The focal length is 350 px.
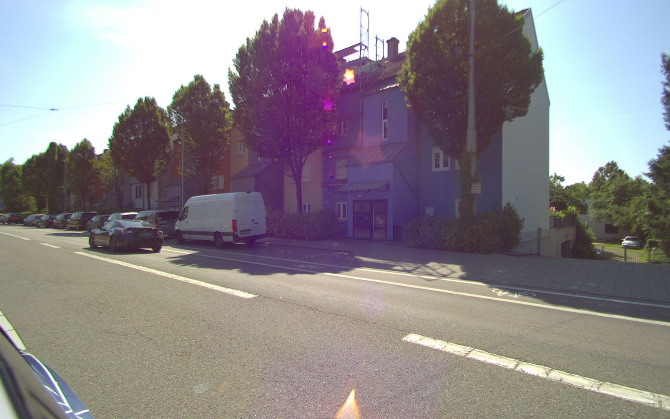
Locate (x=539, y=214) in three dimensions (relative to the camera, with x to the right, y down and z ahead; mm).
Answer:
(12910, 401, 21419)

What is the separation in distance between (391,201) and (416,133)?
422cm

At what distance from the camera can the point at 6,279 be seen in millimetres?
7838

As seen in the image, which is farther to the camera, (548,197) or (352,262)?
(548,197)

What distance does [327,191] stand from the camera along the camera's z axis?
76.6 ft

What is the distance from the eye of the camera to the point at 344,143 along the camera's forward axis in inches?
880

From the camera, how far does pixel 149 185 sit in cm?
4097

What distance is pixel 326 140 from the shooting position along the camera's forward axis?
19.7m

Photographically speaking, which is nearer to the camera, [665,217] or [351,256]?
[351,256]

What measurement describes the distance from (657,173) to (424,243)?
2375 cm

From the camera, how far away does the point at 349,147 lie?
22.1 metres

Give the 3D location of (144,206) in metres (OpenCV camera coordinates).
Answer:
(-22.11, -0.19, 41.54)

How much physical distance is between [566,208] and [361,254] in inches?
1079

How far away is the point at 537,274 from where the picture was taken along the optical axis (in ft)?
30.7

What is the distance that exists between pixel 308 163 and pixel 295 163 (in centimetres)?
349

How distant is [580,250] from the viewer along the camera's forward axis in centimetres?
3317

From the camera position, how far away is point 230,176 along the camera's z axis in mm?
31021

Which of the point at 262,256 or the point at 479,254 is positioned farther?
the point at 262,256

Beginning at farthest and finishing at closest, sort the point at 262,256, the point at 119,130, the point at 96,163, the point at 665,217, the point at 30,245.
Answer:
the point at 96,163 → the point at 119,130 → the point at 665,217 → the point at 30,245 → the point at 262,256

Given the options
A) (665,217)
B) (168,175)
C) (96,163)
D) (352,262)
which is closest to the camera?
(352,262)

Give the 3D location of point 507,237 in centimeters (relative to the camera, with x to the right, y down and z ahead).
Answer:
(721, 117, 1411)

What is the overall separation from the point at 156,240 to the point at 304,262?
520 centimetres

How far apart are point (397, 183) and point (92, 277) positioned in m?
12.9
